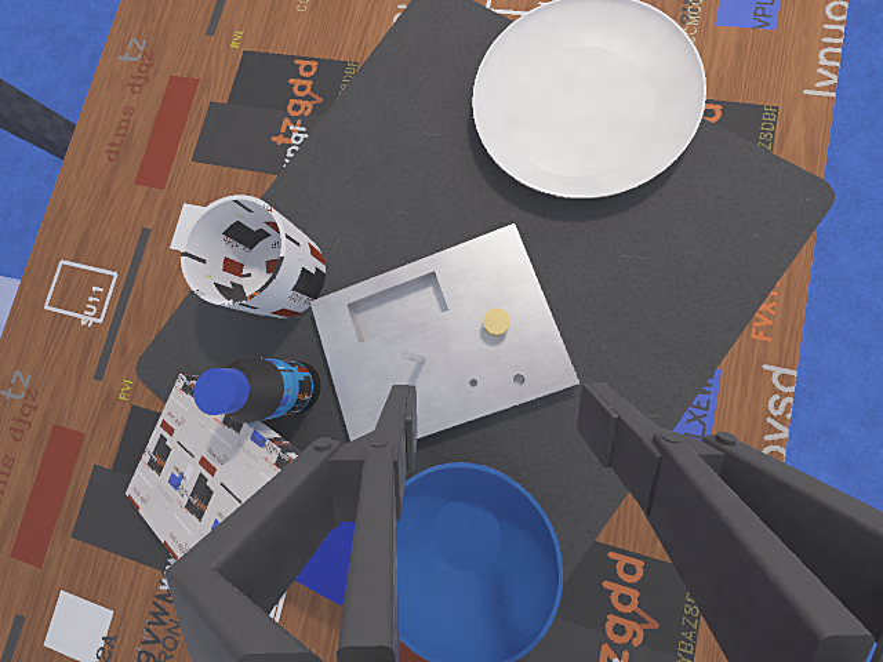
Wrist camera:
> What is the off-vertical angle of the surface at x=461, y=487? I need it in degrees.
~51°
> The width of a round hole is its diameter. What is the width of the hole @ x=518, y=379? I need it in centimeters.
~0.9 cm
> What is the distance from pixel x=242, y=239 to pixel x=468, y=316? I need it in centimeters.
~22.0 cm
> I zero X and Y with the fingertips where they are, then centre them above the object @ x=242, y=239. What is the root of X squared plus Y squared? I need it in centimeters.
~22.6 cm
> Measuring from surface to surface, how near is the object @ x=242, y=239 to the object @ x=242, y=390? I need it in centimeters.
~4.1 cm
